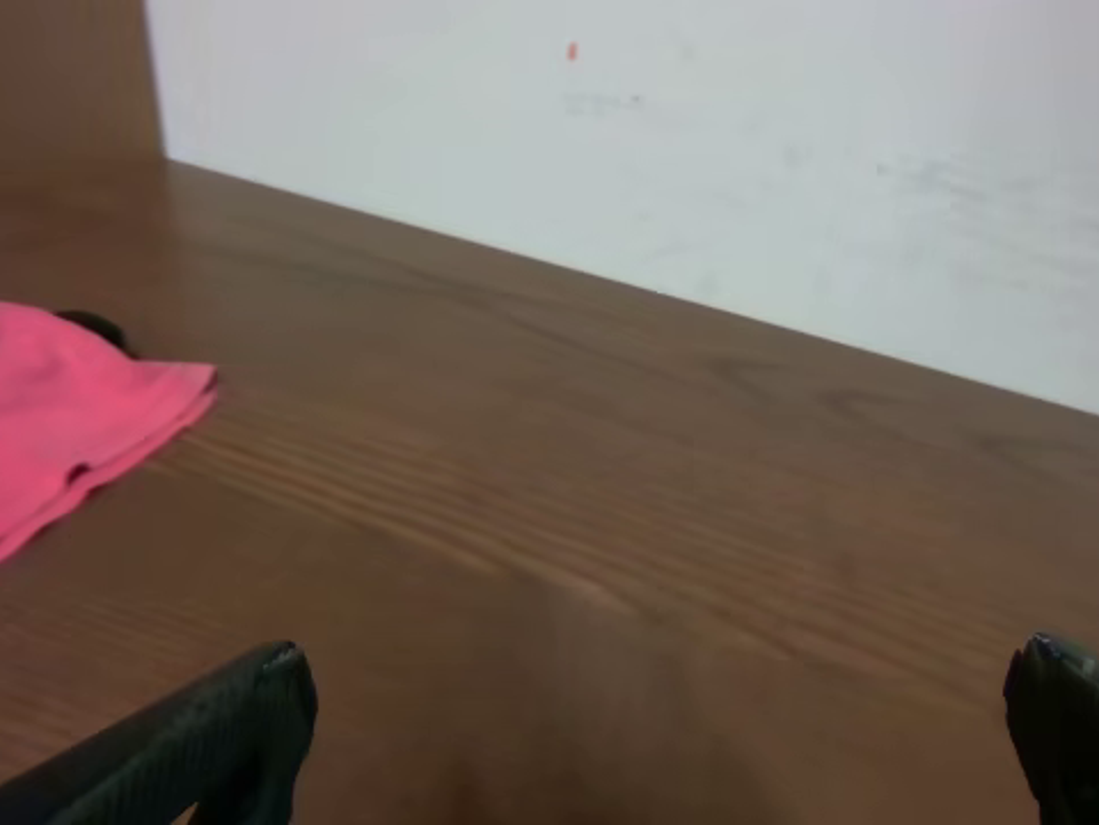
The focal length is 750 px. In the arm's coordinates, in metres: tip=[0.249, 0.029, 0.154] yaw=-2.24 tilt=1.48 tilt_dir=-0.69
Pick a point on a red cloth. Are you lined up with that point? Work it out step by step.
Red cloth: pixel (49, 411)
Where the gripper would land if it went straight down: below the picture
Error right in the picture: about -0.250 m
Error up in the picture: about 0.222 m
Picture right, in the arm's axes = (cos(yaw), sin(yaw)) = (cos(-2.24), sin(-2.24)) = (-0.620, -0.784)
Picture up, in the arm's axes = (-sin(yaw), cos(yaw)) = (0.784, -0.620)
Move = error right * picture right + error up * picture up = -0.250 * (-0.620, -0.784) + 0.222 * (0.784, -0.620) = (0.329, 0.058) m
New position = tip + move = (0.249, 0.029) + (0.329, 0.058) = (0.578, 0.087) m
Length of the move = sqrt(0.329^2 + 0.058^2) = 0.334 m
Lined up (within 0.02 m)? 0.334 >= 0.02, so no
